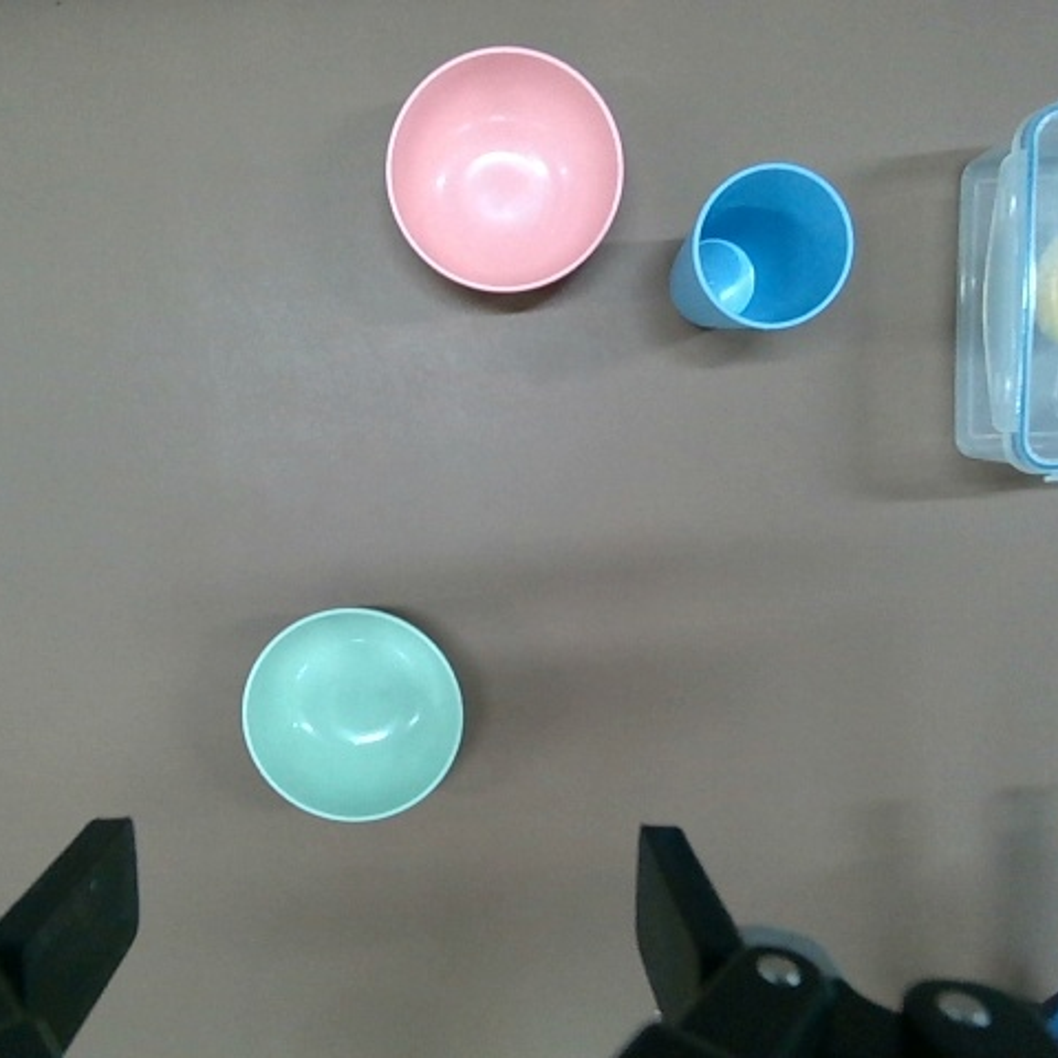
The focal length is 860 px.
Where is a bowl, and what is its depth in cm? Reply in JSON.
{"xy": [505, 144], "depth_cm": 52.0}
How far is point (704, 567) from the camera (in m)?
0.564
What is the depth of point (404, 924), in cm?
59.3
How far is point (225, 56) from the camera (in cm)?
53.0
